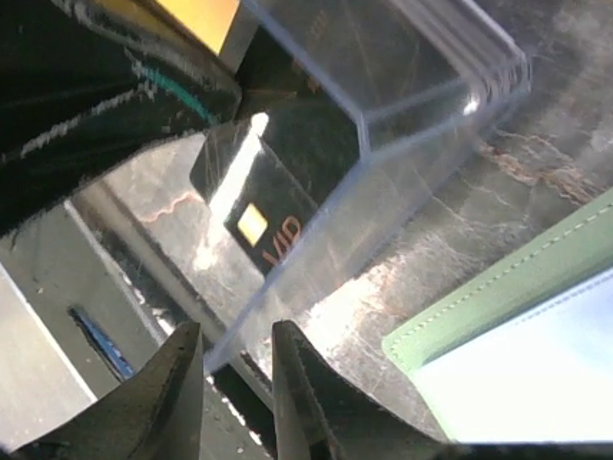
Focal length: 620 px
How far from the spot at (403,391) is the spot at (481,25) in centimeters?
11.1
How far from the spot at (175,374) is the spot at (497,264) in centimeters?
9.0
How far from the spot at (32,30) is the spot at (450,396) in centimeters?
13.9
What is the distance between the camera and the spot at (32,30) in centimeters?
10.6
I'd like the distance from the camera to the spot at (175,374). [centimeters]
10.2
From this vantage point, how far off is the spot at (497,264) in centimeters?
15.8
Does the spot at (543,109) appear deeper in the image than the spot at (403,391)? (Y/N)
N
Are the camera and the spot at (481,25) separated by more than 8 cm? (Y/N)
Y
